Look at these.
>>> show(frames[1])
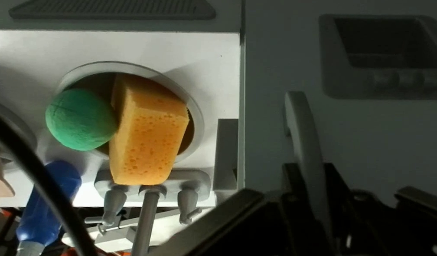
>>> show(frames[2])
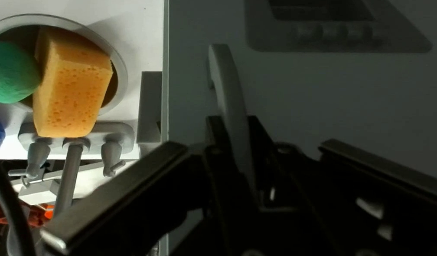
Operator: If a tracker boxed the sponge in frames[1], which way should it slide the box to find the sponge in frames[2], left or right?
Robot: left
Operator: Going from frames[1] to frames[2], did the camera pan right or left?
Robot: right
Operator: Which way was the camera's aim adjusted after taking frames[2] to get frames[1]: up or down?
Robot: up
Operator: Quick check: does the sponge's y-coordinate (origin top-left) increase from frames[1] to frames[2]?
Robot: no
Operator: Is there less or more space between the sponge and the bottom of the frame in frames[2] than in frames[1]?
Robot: more
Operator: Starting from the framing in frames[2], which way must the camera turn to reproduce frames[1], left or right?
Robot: left
